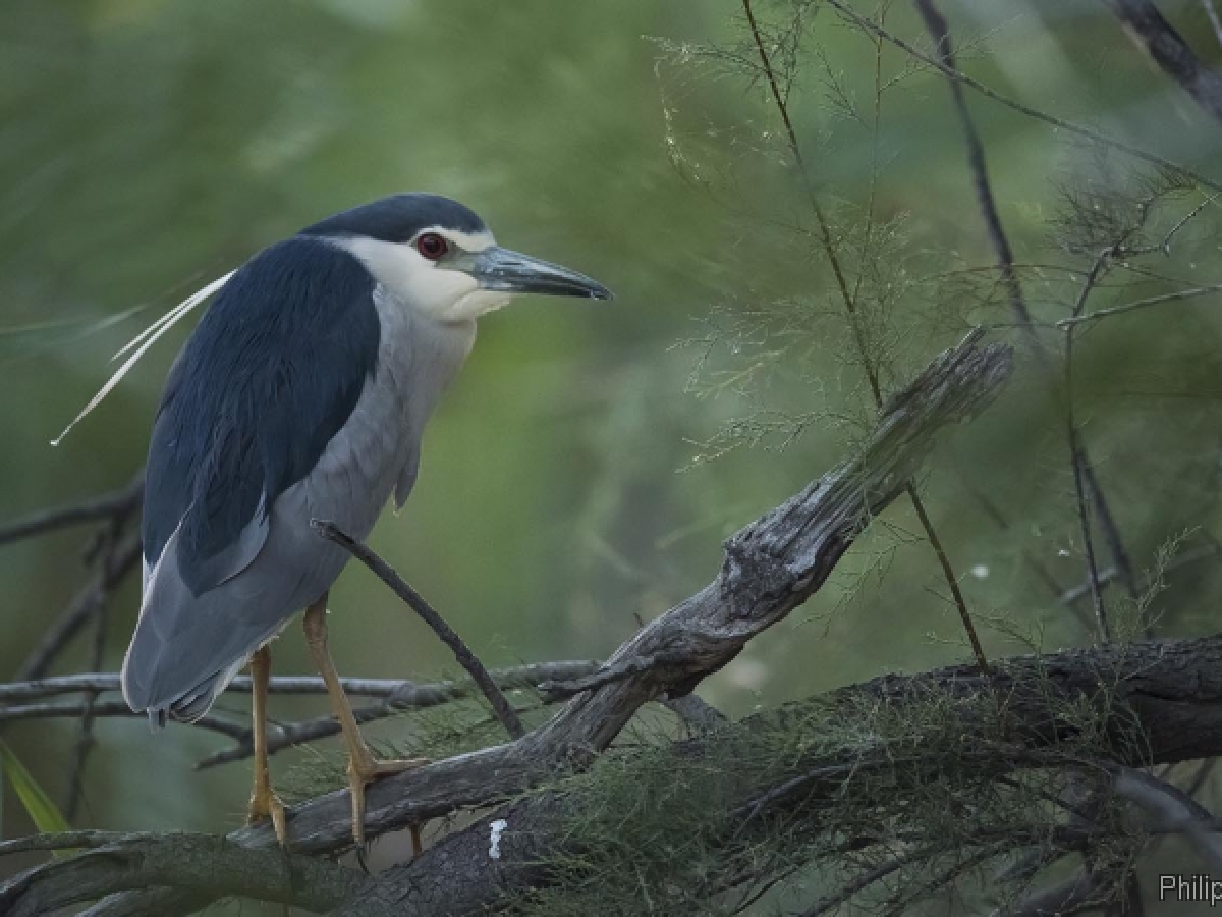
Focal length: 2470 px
Input: For this image, determine the depth of the bird @ (306, 445).
Output: ~4.5 feet
